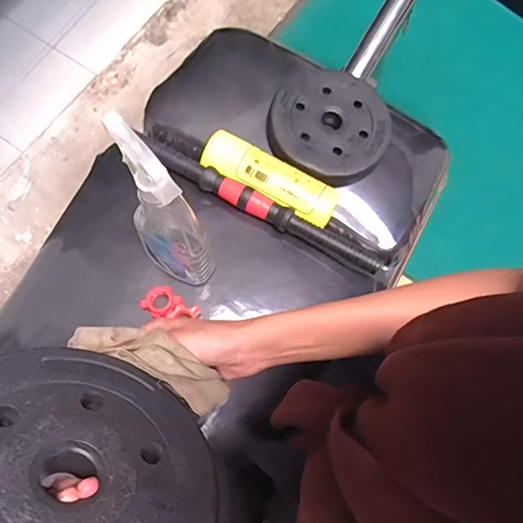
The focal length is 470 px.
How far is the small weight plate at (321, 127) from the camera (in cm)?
69.1
